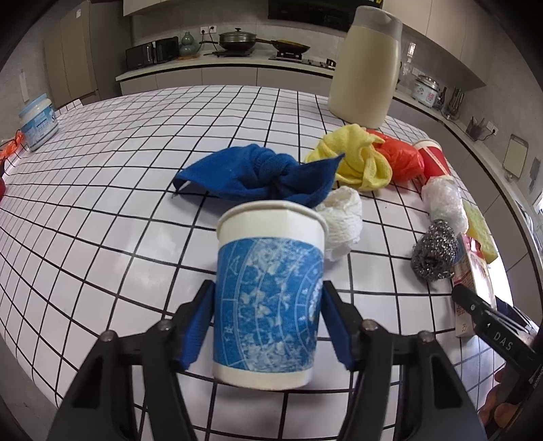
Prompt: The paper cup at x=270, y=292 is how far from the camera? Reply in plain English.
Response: Maybe 8.7 centimeters.

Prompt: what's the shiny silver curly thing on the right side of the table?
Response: a metal scouring pad

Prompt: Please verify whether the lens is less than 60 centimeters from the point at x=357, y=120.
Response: Yep.

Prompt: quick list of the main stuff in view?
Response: blue-patterned cups, blue and yellow cloths, red and white crumpled items, steel scourer, tall cream bottle, pots on the counter, gripper jaws

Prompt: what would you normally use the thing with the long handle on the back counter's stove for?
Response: It's a pan, used for cooking food on a stove.

